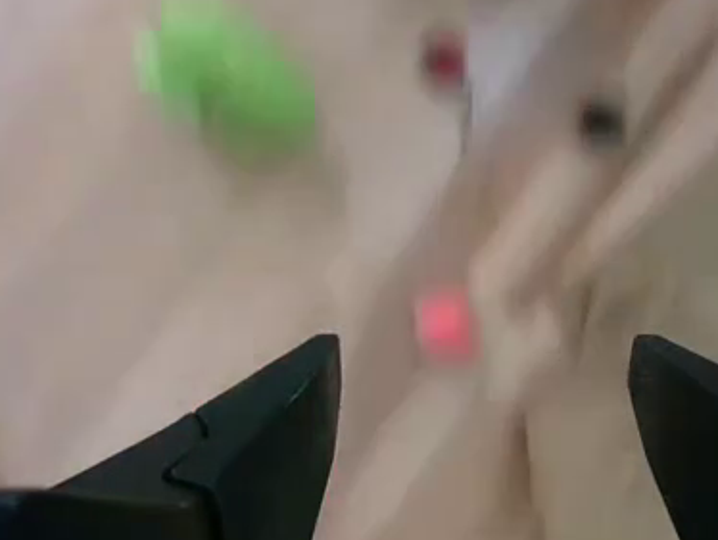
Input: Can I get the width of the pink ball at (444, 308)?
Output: About 31 millimetres.
